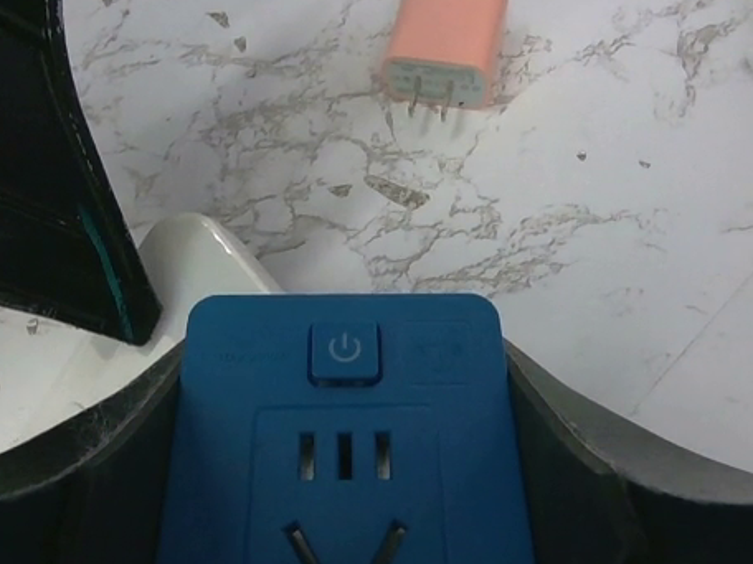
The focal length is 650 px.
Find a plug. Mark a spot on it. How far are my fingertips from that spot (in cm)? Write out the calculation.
Where the fingertips would meet: pixel (348, 354), depth ≈ 14.9 cm
Plug: pixel (347, 493), depth ≈ 10.1 cm
Ahead = object depth - fingertip depth = 10.1 - 14.9 = -4.8 cm
Right of the fingertips ≈ 0.0 cm
Down from the fingertips ≈ 1.5 cm
Straight-line distance = sqrt(ahead^2 + right^2 + down^2) = sqrt((-4.8)^2 + 0.0^2 + 1.5^2) = 5.0 cm
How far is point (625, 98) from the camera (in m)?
0.253
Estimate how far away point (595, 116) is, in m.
0.251
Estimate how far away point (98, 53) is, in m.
0.299
